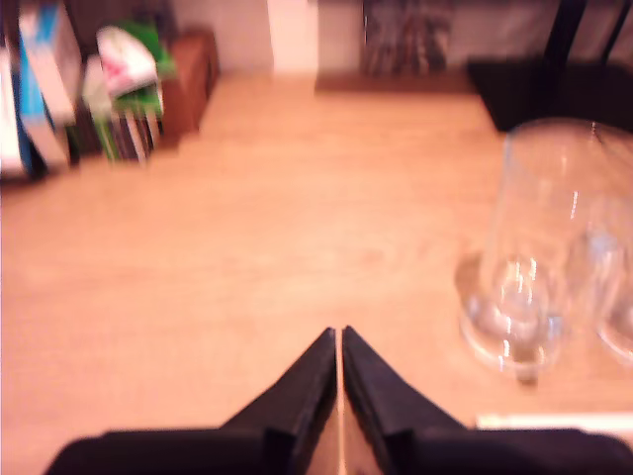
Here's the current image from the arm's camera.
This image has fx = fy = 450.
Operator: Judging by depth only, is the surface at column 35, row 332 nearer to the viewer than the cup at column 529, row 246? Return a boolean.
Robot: True
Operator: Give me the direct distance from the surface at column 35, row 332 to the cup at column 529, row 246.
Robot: The straight-line distance between the surface at column 35, row 332 and the cup at column 529, row 246 is 30.7 cm.
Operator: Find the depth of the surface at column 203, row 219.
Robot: The z-distance from the camera to the surface at column 203, row 219 is 32.5 cm.
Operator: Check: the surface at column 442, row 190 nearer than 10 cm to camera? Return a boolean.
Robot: False
